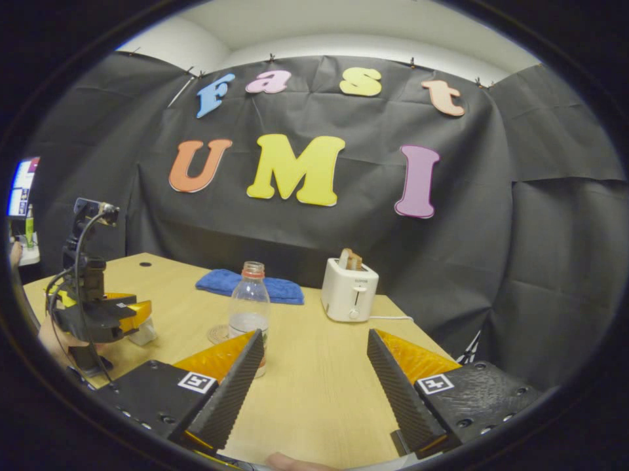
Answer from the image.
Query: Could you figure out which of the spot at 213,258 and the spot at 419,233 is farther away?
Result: spot at 213,258
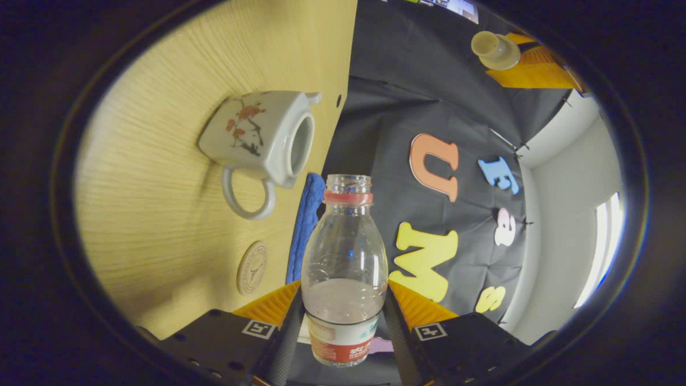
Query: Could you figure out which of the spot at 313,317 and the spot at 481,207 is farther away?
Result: spot at 481,207
